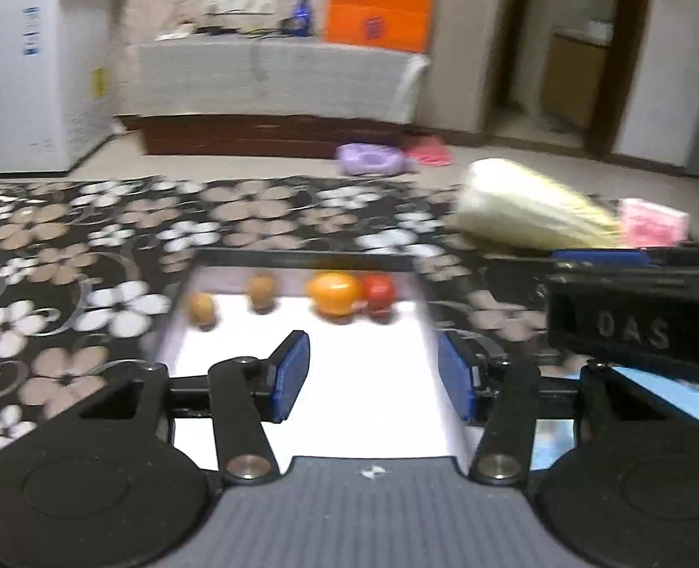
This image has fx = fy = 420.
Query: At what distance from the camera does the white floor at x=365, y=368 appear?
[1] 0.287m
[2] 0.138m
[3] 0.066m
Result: 1
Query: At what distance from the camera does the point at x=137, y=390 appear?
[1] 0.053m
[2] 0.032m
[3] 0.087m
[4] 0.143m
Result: 3
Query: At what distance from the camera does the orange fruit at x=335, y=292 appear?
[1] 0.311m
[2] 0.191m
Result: 1
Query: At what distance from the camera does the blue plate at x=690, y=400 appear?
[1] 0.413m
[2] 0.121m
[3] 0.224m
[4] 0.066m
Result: 3
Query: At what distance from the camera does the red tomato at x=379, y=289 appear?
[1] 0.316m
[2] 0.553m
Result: 1
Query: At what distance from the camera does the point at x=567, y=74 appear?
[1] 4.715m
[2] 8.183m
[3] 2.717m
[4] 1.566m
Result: 3
